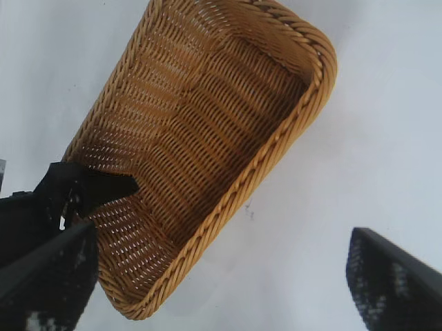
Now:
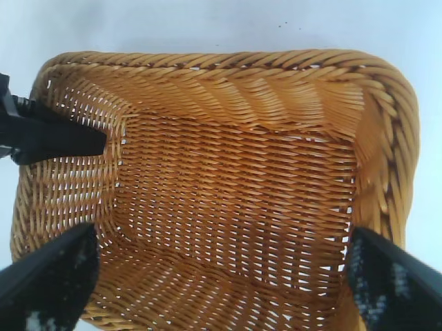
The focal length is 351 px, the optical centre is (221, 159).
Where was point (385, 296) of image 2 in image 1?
on the gripper
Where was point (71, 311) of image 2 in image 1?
on the gripper
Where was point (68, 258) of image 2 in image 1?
on the gripper
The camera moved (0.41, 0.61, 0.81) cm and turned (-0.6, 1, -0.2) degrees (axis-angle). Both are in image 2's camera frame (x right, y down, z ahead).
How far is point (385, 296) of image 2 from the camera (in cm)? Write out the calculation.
Match in image 1: it moves with the camera, so can't triangulate
Depth by eye ≈ 9.8 cm
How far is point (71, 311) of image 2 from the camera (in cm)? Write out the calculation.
Match in image 1: it moves with the camera, so can't triangulate
Depth by eye ≈ 10.3 cm
